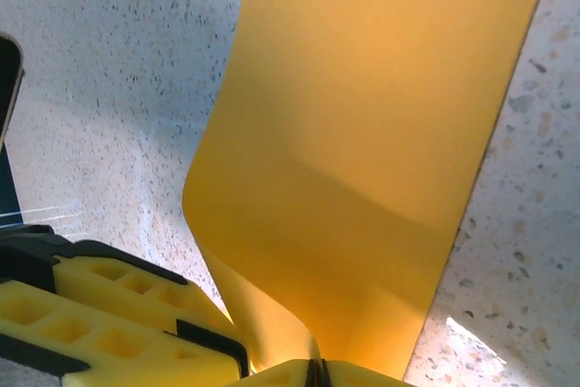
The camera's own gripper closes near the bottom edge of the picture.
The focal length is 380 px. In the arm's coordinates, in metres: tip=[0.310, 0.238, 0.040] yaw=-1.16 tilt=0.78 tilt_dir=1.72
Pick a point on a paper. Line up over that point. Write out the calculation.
Paper: pixel (359, 145)
Spot straight below the gripper: (389, 329)
Gap right in the picture: about -0.011 m
Gap up in the picture: about 0.054 m
Picture right, in the arm's axes = (cos(yaw), sin(yaw)) = (cos(-1.16), sin(-1.16)) = (0.399, -0.917)
Picture up, in the arm's axes = (-sin(yaw), cos(yaw)) = (0.917, 0.399)
Move = gap right * picture right + gap up * picture up = -0.011 * (0.399, -0.917) + 0.054 * (0.917, 0.399) = (0.045, 0.032) m
Goal = tip + move = (0.310, 0.238) + (0.045, 0.032) = (0.355, 0.270) m
Distance to move = sqrt(0.045^2 + 0.032^2) = 0.055 m
Lined up before the move (within 0.02 m)? 0.055 >= 0.02, so no
